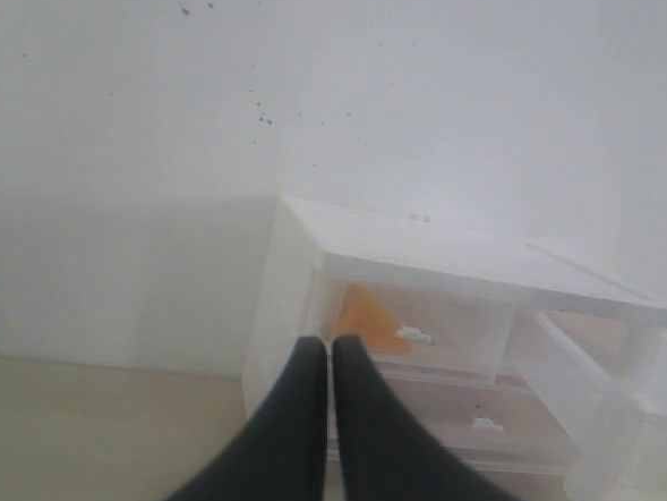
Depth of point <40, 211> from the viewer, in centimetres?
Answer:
Estimated at 58.5 cm.
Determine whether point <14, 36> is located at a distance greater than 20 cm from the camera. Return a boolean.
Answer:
True
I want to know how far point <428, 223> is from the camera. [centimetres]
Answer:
Somewhere near 66.7 cm.
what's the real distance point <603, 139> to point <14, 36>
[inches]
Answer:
Close to 25.8 in.
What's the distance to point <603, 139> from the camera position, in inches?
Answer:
Somewhere near 26.7 in.
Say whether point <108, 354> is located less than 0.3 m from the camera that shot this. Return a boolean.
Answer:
False
